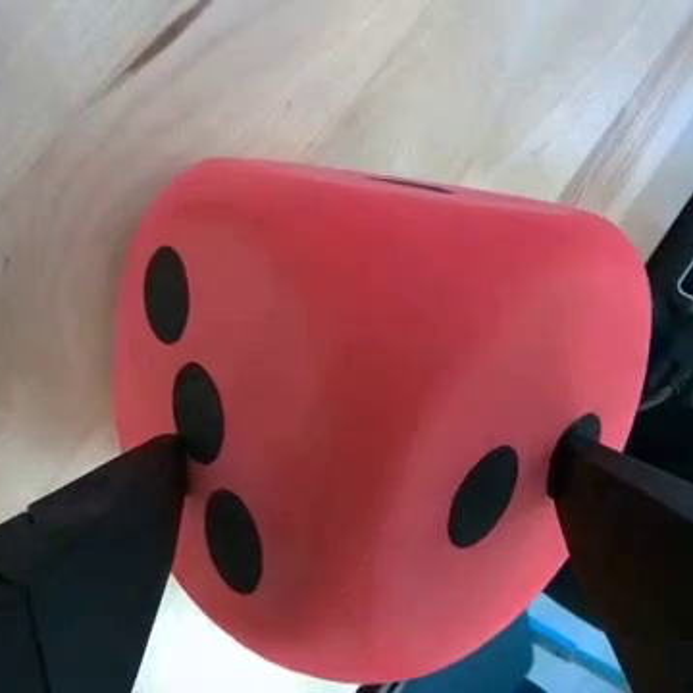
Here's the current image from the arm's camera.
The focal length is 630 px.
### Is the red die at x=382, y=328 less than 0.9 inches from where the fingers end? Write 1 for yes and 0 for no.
0

